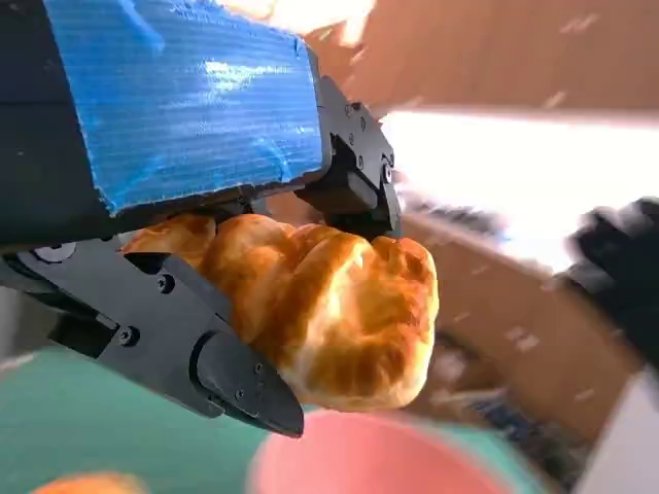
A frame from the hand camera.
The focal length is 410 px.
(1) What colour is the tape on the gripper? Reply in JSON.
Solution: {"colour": "blue"}
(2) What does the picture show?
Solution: A black robotic gripper holds a golden-brown piece of bread, with a blurry room in the background.
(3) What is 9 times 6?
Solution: 54
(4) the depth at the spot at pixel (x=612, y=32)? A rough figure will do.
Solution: Approx. 5 feet.
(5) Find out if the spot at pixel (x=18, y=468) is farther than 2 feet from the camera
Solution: No.
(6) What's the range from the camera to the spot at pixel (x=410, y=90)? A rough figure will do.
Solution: Approx. 9 feet.
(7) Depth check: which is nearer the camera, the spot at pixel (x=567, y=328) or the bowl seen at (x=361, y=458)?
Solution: The bowl seen at (x=361, y=458).
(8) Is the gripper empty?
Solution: No, it isn't.
